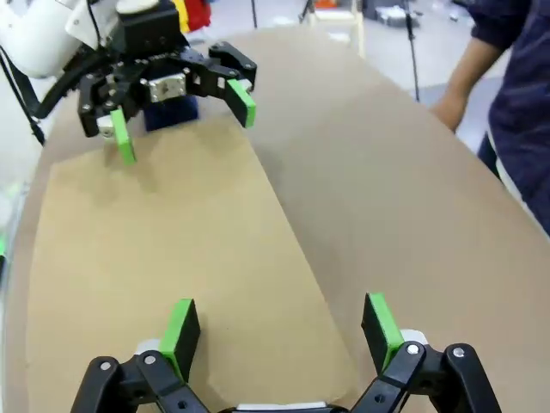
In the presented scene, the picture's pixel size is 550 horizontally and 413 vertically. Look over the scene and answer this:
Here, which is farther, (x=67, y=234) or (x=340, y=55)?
(x=340, y=55)

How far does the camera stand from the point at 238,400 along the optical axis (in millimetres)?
124

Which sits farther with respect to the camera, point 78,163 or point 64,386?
point 78,163

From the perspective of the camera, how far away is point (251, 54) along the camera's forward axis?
0.544m

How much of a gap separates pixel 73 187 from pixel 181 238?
0.125m

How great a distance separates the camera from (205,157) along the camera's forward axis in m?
0.235

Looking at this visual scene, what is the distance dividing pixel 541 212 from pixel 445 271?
0.551ft

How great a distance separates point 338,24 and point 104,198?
91.46 inches

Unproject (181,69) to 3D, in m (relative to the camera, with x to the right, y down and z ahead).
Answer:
(-0.082, -0.125, 0.244)

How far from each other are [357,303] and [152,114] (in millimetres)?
345

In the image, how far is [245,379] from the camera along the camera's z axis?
131mm

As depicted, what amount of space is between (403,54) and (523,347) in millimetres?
2635

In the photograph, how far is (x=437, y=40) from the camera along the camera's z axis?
249.1cm

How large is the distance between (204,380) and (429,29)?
367.9 cm

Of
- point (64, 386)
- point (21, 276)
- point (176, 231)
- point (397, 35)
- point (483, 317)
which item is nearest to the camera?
point (64, 386)

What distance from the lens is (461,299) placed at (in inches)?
8.82

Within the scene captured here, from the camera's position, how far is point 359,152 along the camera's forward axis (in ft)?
1.131

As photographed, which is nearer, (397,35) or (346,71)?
(346,71)

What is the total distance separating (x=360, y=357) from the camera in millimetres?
208

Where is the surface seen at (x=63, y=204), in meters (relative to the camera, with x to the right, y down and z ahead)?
(-0.172, -0.006, 0.212)

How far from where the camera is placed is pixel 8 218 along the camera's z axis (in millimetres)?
507

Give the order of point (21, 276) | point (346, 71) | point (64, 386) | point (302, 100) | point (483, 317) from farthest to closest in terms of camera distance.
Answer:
1. point (346, 71)
2. point (302, 100)
3. point (21, 276)
4. point (483, 317)
5. point (64, 386)

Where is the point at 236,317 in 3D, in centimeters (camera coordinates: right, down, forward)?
(-2.0, 5.4, 15.2)
